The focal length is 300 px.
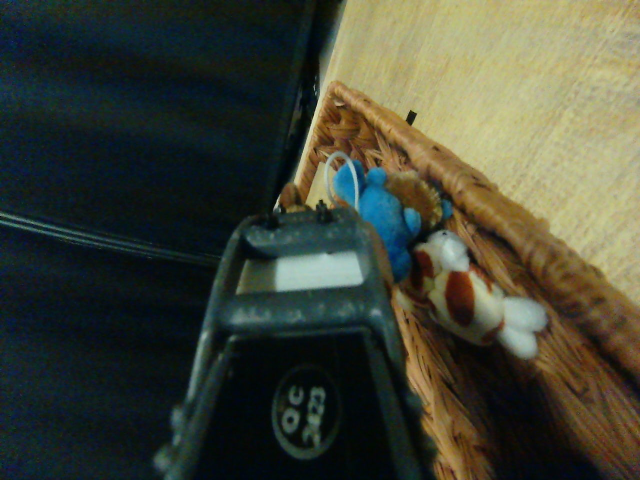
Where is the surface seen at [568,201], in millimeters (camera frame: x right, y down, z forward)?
(120, -11, 126)

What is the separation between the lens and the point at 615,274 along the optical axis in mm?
107

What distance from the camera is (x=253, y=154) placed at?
563mm

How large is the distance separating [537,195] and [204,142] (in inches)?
19.84

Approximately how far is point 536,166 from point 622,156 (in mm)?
34

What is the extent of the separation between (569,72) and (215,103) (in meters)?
0.476

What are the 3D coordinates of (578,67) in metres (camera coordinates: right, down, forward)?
(0.129, -0.070, 0.128)

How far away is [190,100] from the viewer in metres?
0.508

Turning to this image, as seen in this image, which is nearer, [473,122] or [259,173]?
[473,122]

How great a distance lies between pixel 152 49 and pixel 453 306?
529mm

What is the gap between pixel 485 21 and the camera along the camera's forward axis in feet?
0.601

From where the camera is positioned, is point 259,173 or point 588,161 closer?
point 588,161

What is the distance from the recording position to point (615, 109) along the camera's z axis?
0.112 m

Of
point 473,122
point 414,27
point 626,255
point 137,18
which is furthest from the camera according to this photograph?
point 137,18

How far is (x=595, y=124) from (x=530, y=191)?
1.43 inches

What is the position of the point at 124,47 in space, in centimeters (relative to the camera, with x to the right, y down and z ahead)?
(-24.3, -26.9, 46.4)

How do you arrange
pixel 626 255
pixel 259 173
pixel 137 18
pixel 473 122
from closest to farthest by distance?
pixel 626 255
pixel 473 122
pixel 137 18
pixel 259 173

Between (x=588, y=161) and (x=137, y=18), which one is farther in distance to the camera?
(x=137, y=18)

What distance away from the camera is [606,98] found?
11.6 centimetres

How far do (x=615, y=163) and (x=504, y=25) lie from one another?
0.108 metres

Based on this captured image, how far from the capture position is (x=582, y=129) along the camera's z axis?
0.406ft

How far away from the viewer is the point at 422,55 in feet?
0.805

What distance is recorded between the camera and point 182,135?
0.539m
